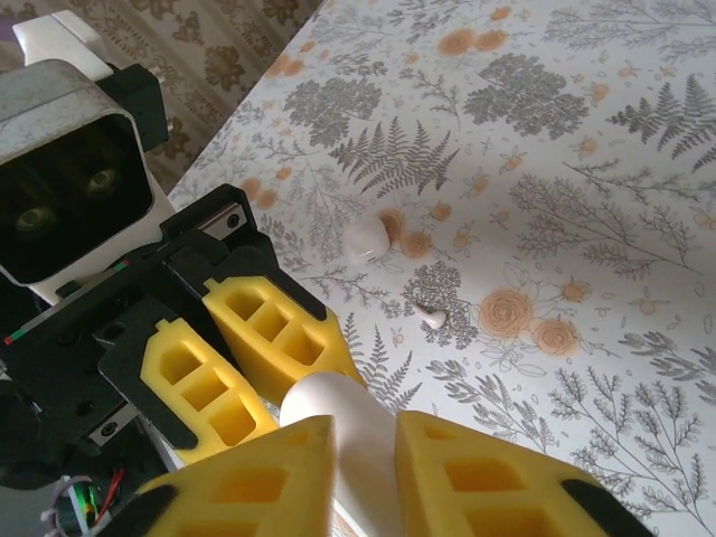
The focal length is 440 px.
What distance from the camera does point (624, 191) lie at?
0.34 m

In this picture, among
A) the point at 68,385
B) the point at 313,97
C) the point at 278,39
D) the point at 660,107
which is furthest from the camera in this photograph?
the point at 278,39

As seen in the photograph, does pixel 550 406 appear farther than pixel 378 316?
No

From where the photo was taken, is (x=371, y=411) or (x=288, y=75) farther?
(x=288, y=75)

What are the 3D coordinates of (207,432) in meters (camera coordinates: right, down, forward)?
(-0.041, 0.043, 0.115)

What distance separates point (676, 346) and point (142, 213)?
12.87 inches

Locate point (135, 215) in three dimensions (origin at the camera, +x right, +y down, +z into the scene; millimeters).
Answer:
(-65, -15, 125)

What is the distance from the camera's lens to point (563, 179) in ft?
1.22

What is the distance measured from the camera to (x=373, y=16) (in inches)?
23.12

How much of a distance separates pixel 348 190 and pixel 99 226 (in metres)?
0.38

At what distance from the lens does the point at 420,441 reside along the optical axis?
77 mm

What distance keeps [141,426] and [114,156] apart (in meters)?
0.46

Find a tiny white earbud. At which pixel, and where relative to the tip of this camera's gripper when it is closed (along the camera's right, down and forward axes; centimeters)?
(433,319), offset (5.9, 0.7, 27.2)

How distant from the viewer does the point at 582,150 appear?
1.231 feet

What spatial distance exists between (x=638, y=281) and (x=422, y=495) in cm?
31.8

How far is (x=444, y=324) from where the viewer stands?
37.0cm

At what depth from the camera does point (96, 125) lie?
97 millimetres

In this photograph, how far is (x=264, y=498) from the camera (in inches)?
2.75

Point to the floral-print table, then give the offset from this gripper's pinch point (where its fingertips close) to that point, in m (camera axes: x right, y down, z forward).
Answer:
[582, 168], offset (0.187, -0.120, 0.276)
